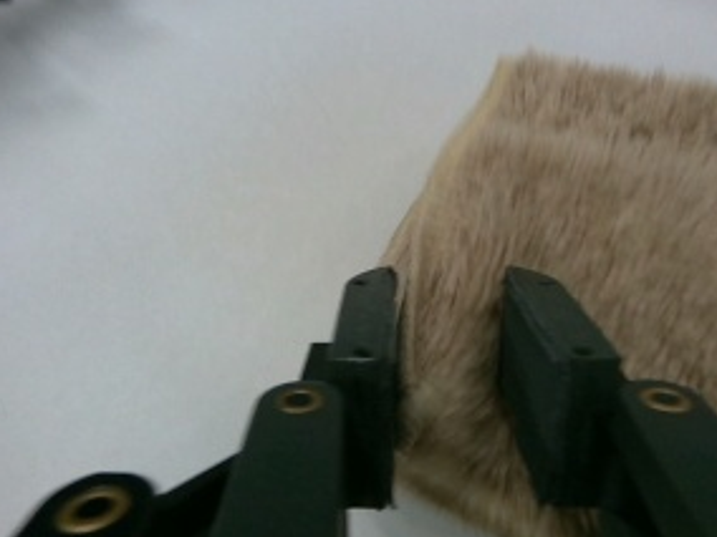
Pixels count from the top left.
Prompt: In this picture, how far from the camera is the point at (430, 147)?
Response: about 18.6 cm

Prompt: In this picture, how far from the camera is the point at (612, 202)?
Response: about 14.1 cm

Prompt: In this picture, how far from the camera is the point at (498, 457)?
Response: about 9.7 cm

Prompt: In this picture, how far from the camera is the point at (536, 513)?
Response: about 9.1 cm

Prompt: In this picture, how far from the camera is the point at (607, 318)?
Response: about 11.6 cm

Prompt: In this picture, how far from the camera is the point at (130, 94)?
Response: about 26.3 cm

